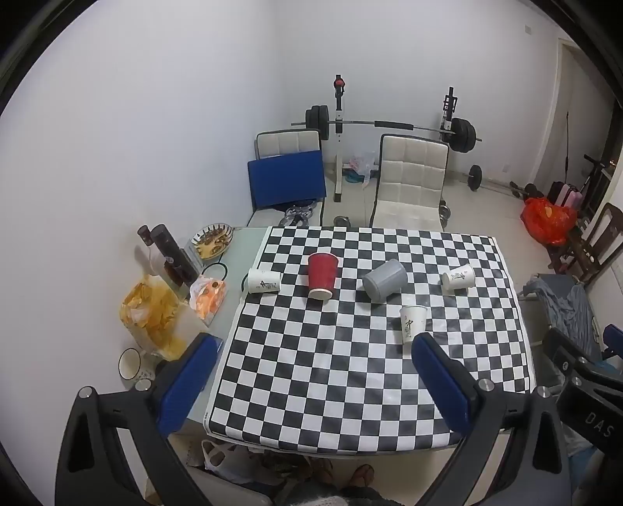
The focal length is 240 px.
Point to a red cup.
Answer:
(321, 275)

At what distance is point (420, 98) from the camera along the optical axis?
1727 mm

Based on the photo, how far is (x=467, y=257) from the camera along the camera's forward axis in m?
0.71

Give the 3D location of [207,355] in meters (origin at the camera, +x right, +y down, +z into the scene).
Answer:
(-0.052, 0.045, 0.105)

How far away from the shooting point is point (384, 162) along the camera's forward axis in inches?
49.14

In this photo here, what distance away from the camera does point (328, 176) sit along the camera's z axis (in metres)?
2.44

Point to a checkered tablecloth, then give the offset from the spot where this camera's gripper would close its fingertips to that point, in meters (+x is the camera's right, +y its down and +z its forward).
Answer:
(351,381), offset (0.091, 0.245, 0.385)

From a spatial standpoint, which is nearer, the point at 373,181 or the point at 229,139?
the point at 229,139

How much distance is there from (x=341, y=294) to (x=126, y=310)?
554mm

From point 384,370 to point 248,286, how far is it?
42.7cm

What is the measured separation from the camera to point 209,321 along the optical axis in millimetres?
630

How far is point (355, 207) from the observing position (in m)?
2.08

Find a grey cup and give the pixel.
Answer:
(385, 280)

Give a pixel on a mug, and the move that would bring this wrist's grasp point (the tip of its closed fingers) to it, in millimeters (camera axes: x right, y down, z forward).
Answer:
[131,364], offset (-501, 243, 345)

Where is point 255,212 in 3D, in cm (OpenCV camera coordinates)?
(-36.1, -32.1, 145.5)

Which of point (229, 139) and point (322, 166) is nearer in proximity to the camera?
point (229, 139)

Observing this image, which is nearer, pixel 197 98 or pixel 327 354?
pixel 327 354

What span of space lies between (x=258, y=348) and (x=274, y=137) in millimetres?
1252

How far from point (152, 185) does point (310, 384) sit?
73.7 cm

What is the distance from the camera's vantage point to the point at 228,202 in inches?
44.82

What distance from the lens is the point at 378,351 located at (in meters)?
0.56
